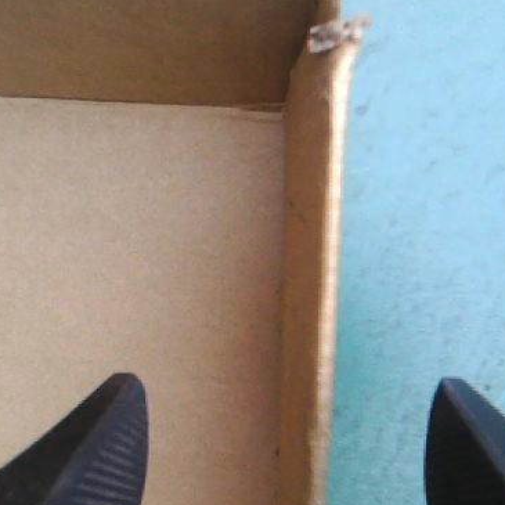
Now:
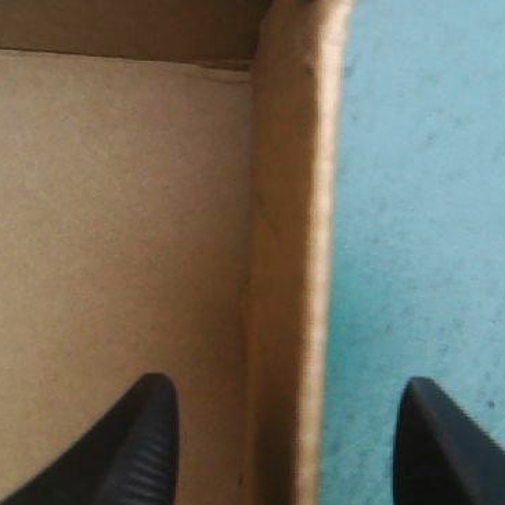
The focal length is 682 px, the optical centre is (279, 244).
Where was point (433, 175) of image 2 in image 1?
[436, 194]
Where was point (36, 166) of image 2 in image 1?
[109, 194]
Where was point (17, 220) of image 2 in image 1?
[94, 238]
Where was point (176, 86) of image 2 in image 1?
[221, 126]
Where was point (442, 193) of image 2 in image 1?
[443, 209]
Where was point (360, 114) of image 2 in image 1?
[373, 145]
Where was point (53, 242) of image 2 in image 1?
[123, 256]
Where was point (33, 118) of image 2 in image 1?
[106, 155]
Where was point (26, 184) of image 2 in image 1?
[102, 209]
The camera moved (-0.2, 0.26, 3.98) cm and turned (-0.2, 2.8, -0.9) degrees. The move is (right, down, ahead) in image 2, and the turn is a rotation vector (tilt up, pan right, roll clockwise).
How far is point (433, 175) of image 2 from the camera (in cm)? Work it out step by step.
Same point in image 1: (436, 194)
Lens distortion: small
Corrected for the turn = (436, 194) rotated by (0.2, -2.8, 0.9) degrees = (402, 194)
Shift in x = 402 − 433 = -31 px
Pixels from centre = 402 − 279 = 123 px
Depth = (focal length × move right − pixels from centre × move ahead) / shift = (682 × (-0.2) − 123 × 3.98) / (-31) = (-136.4 − 489.54) / (-31) = -625.94 / (-31) = 20.2 cm
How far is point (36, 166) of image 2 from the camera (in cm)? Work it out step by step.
Same point in image 1: (109, 194)
Lens distortion: small
Corrected for the turn = (109, 194) rotated by (0.2, -2.8, 0.9) degrees = (74, 188)
Shift in x = 74 − 36 = 38 px
Pixels from centre = 74 − 279 = -205 px
Depth = (focal length × move right − pixels from centre × move ahead) / shift = (682 × (-0.2) − (-205) × 3.98) / 38 = (-136.4 − (-815.9)) / 38 = 679.5 / 38 = 17.9 cm
